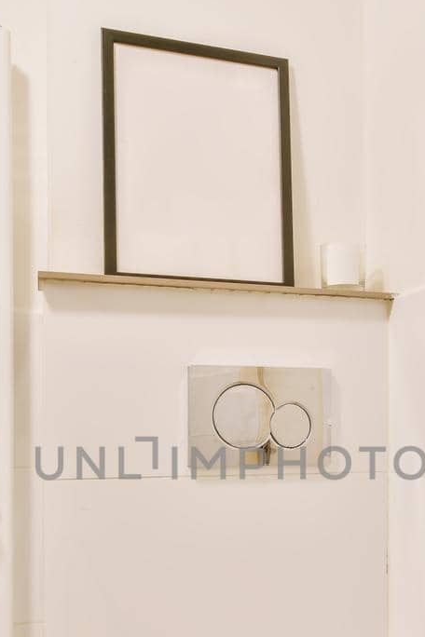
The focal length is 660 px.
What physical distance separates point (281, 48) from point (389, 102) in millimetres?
231

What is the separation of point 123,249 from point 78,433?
33 centimetres

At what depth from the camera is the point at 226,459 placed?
1097 millimetres

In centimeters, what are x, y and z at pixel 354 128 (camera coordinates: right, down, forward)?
(28, -35, 138)

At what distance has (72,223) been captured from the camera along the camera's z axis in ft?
3.90

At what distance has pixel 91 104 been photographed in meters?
1.24

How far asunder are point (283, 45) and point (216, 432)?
2.45ft

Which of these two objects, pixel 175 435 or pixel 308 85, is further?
pixel 308 85

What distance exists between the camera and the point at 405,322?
1.17 meters

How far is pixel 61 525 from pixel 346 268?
66 centimetres

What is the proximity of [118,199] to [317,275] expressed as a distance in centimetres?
39

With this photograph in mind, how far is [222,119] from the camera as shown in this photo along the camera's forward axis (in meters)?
1.29

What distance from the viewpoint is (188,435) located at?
3.61 ft

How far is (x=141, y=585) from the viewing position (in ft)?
3.39

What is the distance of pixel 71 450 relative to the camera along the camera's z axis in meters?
1.05

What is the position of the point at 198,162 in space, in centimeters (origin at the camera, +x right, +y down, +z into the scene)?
(-2, -26, 126)

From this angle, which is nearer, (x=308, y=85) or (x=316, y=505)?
(x=316, y=505)

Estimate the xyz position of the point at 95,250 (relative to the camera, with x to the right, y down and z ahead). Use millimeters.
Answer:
(-197, -103, 1191)

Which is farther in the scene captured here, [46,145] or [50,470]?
[46,145]

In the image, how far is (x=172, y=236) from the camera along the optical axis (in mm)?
1213

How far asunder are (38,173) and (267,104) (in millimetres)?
467
